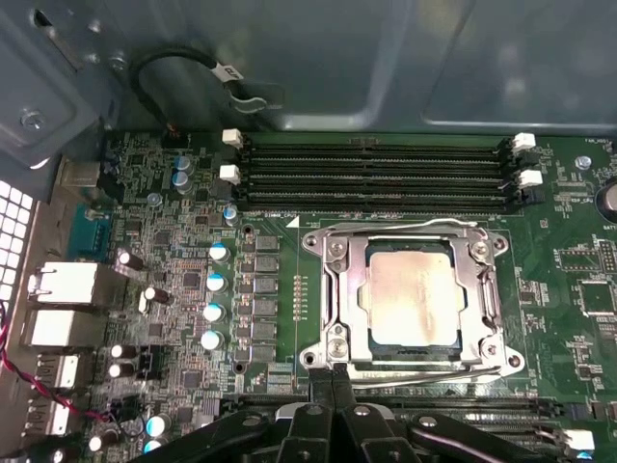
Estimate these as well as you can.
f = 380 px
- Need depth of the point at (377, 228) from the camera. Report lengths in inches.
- 7.5 inches
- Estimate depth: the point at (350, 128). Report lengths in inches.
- 8.2 inches
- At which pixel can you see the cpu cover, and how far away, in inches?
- (349, 290), 7.0 inches
